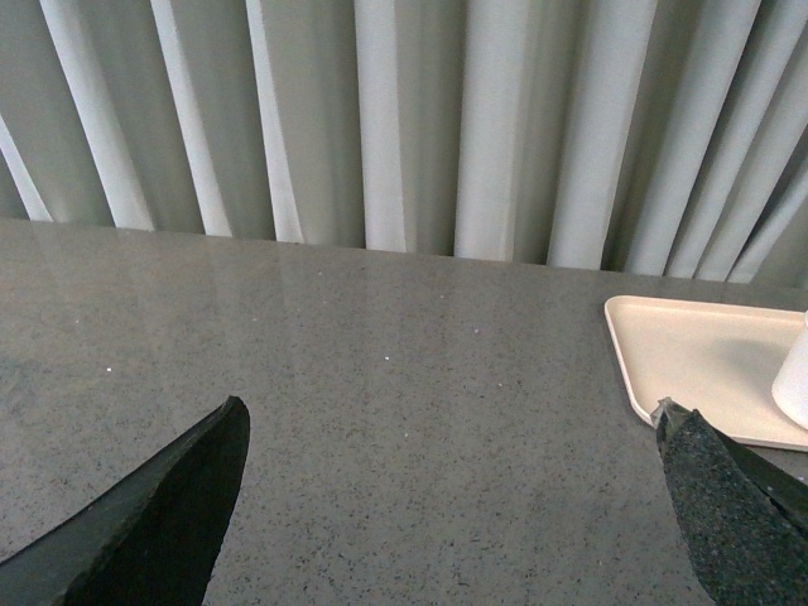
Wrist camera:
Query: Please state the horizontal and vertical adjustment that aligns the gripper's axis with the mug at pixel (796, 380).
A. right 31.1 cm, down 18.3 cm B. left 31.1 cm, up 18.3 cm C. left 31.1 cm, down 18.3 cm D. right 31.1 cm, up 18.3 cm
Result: A. right 31.1 cm, down 18.3 cm
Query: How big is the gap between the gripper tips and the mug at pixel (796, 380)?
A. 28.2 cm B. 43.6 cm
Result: B. 43.6 cm
